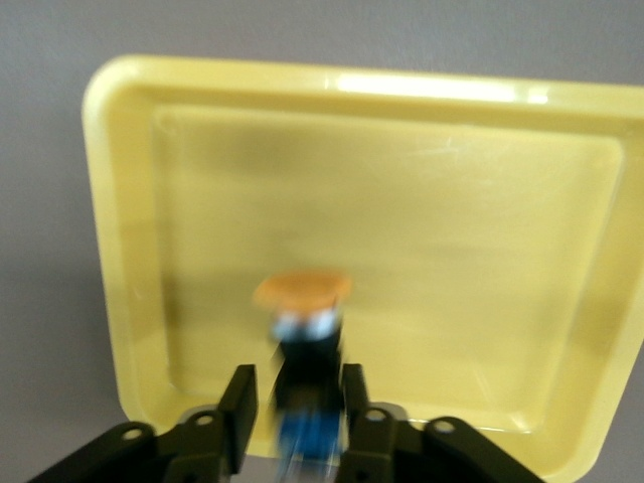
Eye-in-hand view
How far is the tray at column 453, row 253 from me, looking through this camera? A rough figure will do.
~248 mm
I'd like the distance from the camera to the yellow-capped button at column 303, row 333. A rough figure will do.
~160 mm
Find the depth of pixel column 99, row 187. A rough figure will do.
~231 mm
Looking at this photo, what's the depth of pixel column 246, row 32? A rough figure will do.
~218 mm
